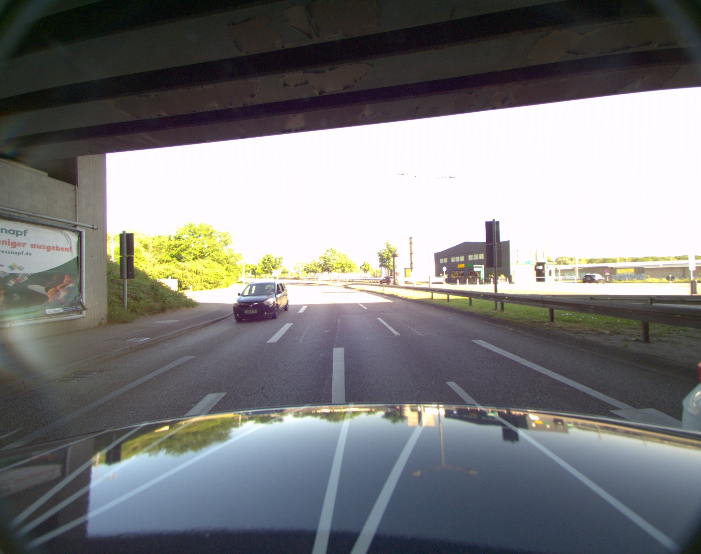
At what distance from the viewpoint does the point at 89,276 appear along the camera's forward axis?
7.90m

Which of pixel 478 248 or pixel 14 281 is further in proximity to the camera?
pixel 478 248

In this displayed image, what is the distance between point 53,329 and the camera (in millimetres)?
6933

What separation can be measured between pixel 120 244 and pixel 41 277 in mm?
3292

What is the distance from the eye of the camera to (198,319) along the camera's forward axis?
35.4ft

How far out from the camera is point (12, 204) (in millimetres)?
6153

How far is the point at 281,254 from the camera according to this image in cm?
5704

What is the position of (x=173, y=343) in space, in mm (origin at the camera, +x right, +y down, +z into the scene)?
(-5327, 1890, 7336)

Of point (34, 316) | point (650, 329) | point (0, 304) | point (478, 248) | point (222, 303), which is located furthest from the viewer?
point (478, 248)

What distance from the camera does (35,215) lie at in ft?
21.7

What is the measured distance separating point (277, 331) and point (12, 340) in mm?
6289

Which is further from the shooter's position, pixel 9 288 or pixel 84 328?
pixel 84 328

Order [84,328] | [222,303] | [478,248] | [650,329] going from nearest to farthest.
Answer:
[650,329]
[84,328]
[222,303]
[478,248]

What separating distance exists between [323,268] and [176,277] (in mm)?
32342

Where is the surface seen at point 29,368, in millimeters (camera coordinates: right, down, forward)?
(-6287, 1718, 4801)

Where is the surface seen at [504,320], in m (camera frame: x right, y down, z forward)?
(4.80, 1.29, 7.75)

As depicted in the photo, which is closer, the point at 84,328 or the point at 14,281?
the point at 14,281

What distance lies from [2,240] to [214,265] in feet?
140

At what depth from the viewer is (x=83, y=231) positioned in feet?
23.4

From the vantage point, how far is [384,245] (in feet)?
182

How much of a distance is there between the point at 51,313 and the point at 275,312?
619 cm

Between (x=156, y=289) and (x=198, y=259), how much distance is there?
46.4 meters

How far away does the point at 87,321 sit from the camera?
7.84 metres
